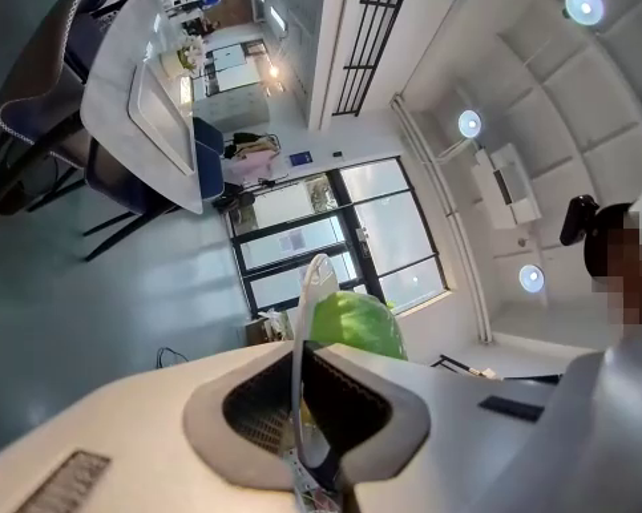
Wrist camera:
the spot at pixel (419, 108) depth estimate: 445 cm
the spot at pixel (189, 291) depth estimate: 182 cm
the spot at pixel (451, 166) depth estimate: 448 cm
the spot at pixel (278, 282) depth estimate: 409 cm
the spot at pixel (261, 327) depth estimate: 324 cm
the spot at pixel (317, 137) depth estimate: 419 cm
